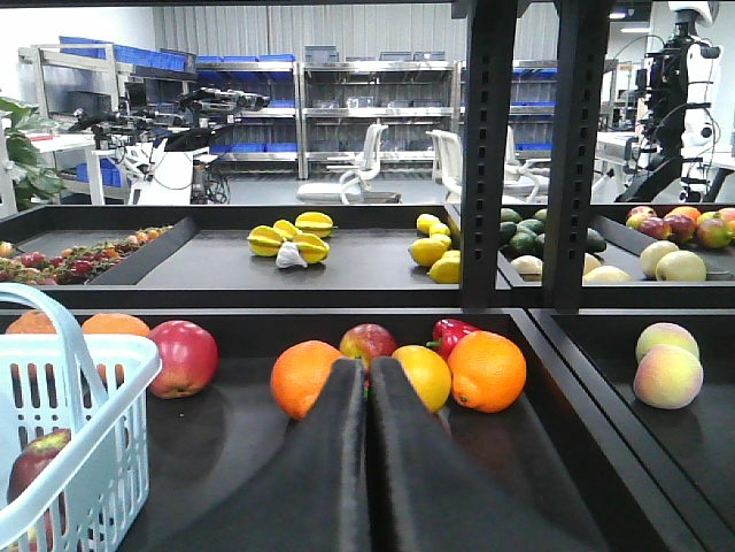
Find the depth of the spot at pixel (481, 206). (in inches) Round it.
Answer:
The spot at pixel (481, 206) sits about 32in away.
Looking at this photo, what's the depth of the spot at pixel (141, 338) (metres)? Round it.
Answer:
Estimated at 0.53m.
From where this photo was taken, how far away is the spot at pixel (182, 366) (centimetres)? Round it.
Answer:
70cm, roughly.
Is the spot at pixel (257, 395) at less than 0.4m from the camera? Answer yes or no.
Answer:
No.
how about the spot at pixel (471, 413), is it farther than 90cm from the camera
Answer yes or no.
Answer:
No.
